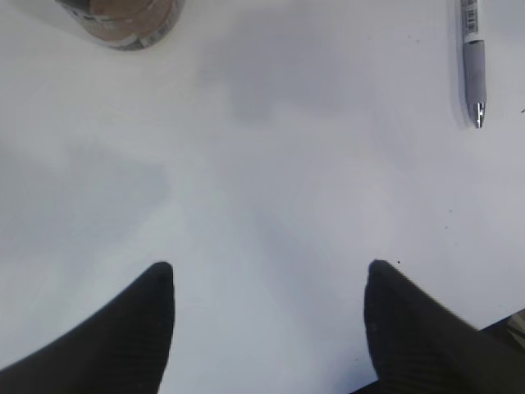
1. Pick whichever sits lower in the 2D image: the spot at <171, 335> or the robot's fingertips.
the spot at <171, 335>
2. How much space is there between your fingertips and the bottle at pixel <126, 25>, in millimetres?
151 millimetres
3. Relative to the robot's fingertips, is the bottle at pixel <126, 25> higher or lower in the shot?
higher
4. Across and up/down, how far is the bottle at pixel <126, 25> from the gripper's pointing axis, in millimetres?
left: 69 millimetres, up: 74 millimetres
